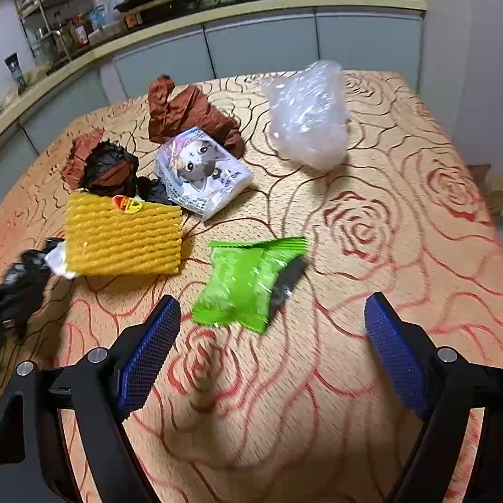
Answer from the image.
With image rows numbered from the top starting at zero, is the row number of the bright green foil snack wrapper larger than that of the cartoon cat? yes
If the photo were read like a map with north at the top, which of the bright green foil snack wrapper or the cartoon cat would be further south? the bright green foil snack wrapper
